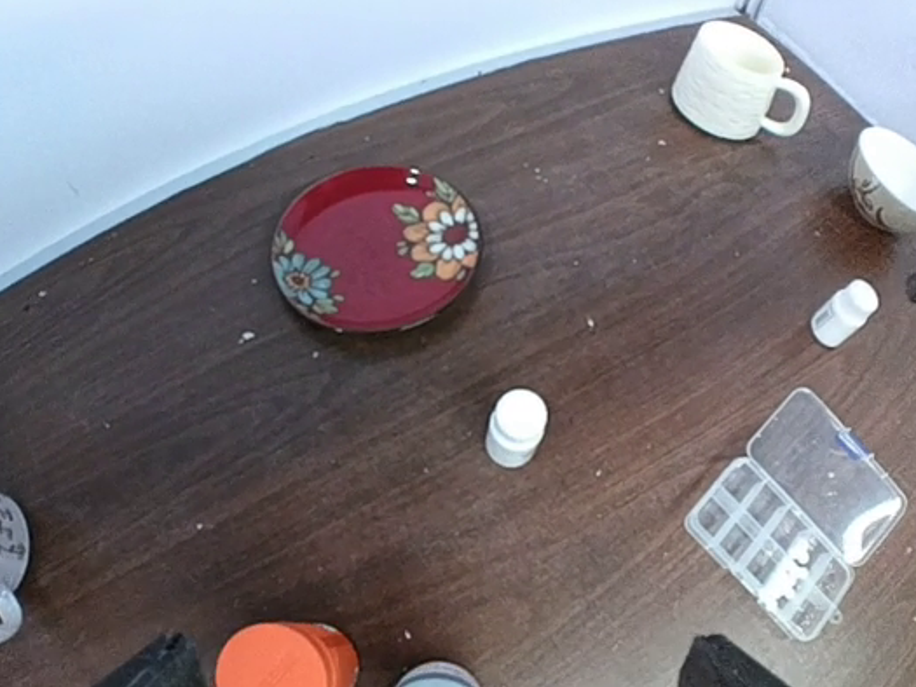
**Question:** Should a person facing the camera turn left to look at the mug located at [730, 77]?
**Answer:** yes

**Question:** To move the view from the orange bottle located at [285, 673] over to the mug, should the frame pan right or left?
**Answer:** right

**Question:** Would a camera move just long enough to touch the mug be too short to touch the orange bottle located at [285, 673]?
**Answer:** no

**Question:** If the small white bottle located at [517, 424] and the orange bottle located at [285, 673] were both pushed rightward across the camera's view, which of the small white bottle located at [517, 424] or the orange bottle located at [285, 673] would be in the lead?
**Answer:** the small white bottle

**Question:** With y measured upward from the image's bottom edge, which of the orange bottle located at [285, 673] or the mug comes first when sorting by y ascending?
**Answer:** the orange bottle

